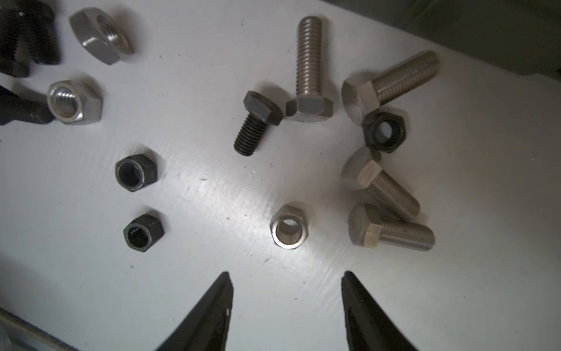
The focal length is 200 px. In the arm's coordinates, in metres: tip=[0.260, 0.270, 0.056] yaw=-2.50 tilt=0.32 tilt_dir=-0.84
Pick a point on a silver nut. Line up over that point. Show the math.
Silver nut: pixel (289, 226)
Spot straight below the gripper: (285, 247)
Offset right in the picture: about 0.003 m
Offset up in the picture: about 0.010 m
Picture right, in the arm's axes = (cos(yaw), sin(yaw)) = (cos(-2.50), sin(-2.50)) = (-0.801, -0.598)
Picture up, in the arm's axes = (-sin(yaw), cos(yaw)) = (0.598, -0.801)
Move = offset right * picture right + offset up * picture up = 0.003 * (-0.801, -0.598) + 0.010 * (0.598, -0.801) = (0.004, -0.010) m
Goal = tip + move = (0.260, 0.270) + (0.004, -0.010) = (0.264, 0.260) m
Distance to move = sqrt(0.004^2 + (-0.010)^2) = 0.011 m
Lined up already (within 0.02 m)? 0.011 < 0.02, so yes
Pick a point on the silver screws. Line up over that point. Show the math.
Silver screws: pixel (394, 232)
Spot straight below the gripper: (285, 247)
Offset right in the picture: about 0.067 m
Offset up in the picture: about 0.014 m
Picture right, in the arm's axes = (cos(yaw), sin(yaw)) = (cos(-2.50), sin(-2.50)) = (-0.801, -0.598)
Picture up, in the arm's axes = (-sin(yaw), cos(yaw)) = (0.598, -0.801)
Move = offset right * picture right + offset up * picture up = 0.067 * (-0.801, -0.598) + 0.014 * (0.598, -0.801) = (-0.045, -0.051) m
Goal = tip + move = (0.260, 0.270) + (-0.045, -0.051) = (0.215, 0.219) m
Distance to move = sqrt((-0.045)^2 + (-0.051)^2) = 0.068 m
Lined up already (within 0.02 m)? 0.068 >= 0.02, so no
